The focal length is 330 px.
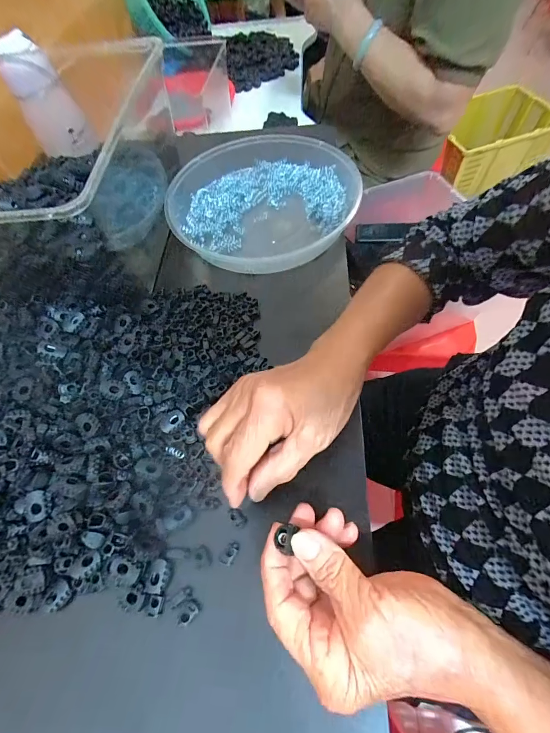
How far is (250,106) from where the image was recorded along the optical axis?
83.9cm

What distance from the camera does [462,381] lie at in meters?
0.341

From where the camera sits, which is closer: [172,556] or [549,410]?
[549,410]

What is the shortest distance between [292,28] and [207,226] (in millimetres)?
1037

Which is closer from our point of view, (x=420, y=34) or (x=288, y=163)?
(x=288, y=163)

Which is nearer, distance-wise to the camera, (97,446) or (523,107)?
(97,446)

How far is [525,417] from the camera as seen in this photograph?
0.231m

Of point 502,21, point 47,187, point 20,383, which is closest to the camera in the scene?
point 20,383

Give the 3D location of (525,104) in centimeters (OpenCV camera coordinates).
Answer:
(110.0, -115.1, 142.5)

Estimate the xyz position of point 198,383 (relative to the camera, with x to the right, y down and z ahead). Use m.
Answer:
(-0.072, 0.016, 0.311)

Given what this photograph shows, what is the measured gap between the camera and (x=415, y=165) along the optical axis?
815 millimetres

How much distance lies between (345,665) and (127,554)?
0.164 metres

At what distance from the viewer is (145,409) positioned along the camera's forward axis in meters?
0.293

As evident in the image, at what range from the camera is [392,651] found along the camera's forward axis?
0.161 m

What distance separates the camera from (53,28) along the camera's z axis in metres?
0.848

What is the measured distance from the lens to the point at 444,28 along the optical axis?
1.840ft

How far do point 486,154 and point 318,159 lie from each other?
1303 millimetres

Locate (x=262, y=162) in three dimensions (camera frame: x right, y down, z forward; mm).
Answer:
(-18, -291, 465)

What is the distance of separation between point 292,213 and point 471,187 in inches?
57.13

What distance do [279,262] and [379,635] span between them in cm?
32.1

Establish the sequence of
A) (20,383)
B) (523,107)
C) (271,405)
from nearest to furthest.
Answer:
(271,405)
(20,383)
(523,107)

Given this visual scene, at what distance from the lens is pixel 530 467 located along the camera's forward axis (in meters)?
0.226

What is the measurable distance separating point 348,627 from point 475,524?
0.162 metres
